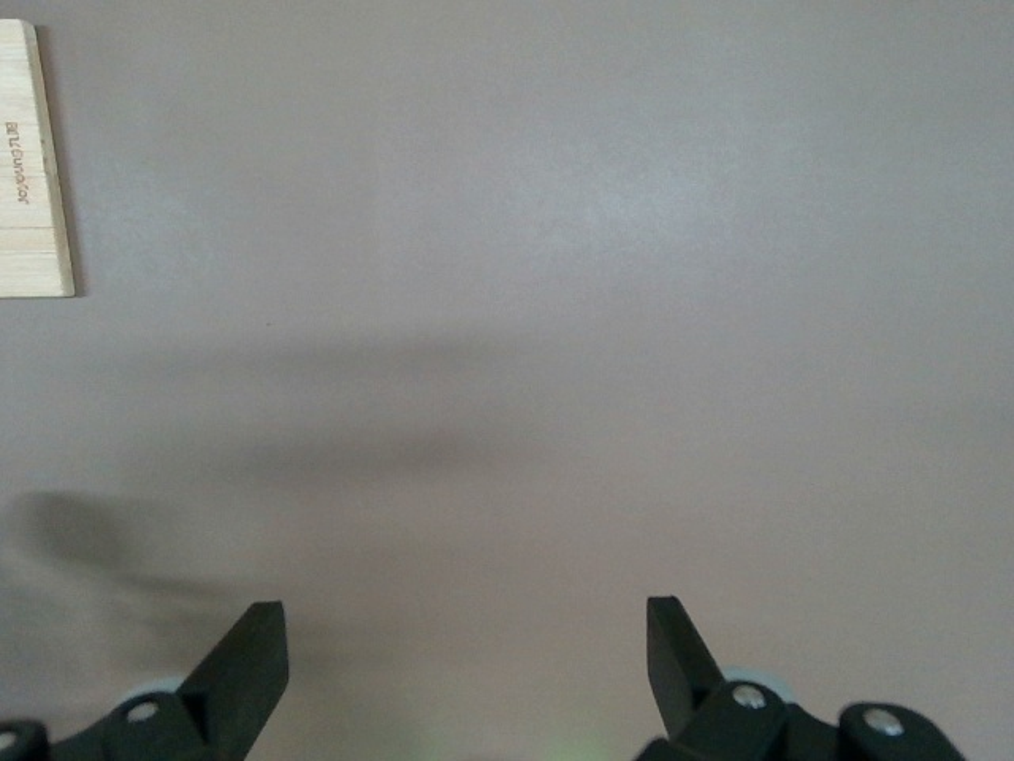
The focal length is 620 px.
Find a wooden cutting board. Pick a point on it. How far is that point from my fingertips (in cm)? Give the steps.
Where the fingertips would meet: at (470, 606), depth ≈ 16.4 cm
Wooden cutting board: at (34, 230), depth ≈ 56.8 cm
Forward = object depth - fingertip depth = 56.8 - 16.4 = 40.4 cm
Right of the fingertips ≈ -43.5 cm
Down from the fingertips ≈ -20.2 cm
Distance = sqrt(forward^2 + right^2 + down^2) = sqrt(40.4^2 + (-43.5)^2 + (-20.2)^2) = 62.7 cm
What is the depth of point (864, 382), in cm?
59.6
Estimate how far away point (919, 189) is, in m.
0.561
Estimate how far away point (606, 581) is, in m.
0.641
